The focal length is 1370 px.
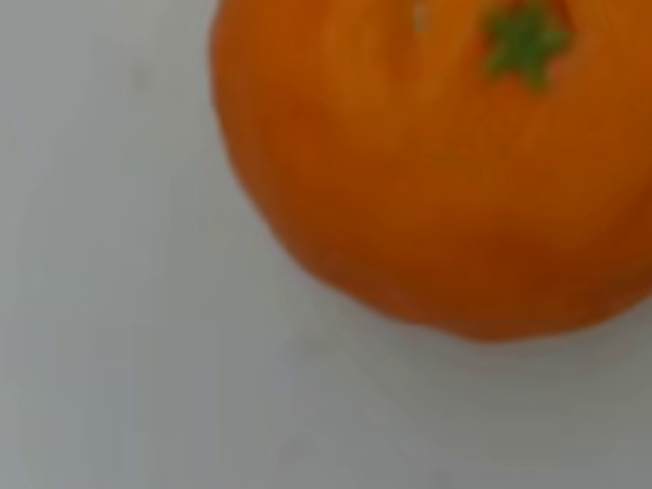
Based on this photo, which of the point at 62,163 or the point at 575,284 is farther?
the point at 62,163

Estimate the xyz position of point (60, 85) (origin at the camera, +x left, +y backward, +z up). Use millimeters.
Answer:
(39, -206, 24)

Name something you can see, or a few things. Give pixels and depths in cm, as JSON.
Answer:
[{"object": "tangerine", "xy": [509, 35], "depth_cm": 15.2}]

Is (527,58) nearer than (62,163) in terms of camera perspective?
Yes

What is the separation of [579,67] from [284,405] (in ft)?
0.275

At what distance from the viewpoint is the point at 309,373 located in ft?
0.702

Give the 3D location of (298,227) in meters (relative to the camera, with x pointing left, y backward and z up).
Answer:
(0.003, -0.167, 0.002)

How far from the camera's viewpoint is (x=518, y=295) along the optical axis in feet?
0.534

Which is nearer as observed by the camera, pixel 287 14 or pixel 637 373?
pixel 287 14

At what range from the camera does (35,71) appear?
20.5 centimetres

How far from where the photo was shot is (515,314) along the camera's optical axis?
16.6cm

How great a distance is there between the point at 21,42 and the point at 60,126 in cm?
1.4

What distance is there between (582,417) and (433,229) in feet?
0.239

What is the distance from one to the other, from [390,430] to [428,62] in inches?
3.18

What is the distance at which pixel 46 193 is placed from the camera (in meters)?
0.208

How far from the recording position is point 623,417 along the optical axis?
0.219 m

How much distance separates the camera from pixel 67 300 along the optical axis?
0.688 ft

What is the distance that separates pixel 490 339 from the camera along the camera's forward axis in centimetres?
17.5
